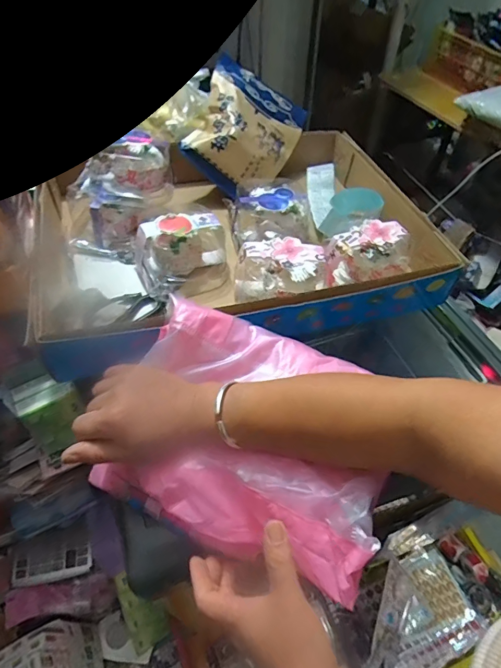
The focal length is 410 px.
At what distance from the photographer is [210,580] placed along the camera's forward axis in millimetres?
364

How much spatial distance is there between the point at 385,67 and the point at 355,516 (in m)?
1.68

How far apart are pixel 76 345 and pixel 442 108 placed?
1.25 metres

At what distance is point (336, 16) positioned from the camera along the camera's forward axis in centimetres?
145.5

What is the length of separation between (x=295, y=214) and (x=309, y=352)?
29.4 centimetres

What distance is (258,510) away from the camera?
0.36m

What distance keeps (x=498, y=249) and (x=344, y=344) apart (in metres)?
0.95

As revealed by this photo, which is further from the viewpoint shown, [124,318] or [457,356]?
[457,356]

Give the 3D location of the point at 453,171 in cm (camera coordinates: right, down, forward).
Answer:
(94.2, -75.3, 191.9)

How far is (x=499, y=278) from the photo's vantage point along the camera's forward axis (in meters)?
1.44

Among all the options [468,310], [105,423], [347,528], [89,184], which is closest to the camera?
[347,528]

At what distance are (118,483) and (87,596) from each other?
1.582 ft

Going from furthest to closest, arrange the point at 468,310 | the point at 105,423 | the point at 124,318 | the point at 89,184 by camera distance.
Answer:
1. the point at 468,310
2. the point at 89,184
3. the point at 124,318
4. the point at 105,423

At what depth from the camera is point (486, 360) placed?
0.61 m

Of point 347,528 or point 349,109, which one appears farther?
point 349,109

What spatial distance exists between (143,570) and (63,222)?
0.46m

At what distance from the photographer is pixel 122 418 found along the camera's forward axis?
1.159 ft

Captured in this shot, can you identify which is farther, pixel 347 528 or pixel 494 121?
pixel 494 121

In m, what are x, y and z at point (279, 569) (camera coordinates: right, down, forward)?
(0.021, 0.174, 0.306)

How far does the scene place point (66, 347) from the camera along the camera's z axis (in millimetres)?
455

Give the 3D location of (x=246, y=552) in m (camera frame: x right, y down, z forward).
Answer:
(-0.004, 0.201, 0.379)

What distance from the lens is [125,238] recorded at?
621 mm

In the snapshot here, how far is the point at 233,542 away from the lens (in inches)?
14.73
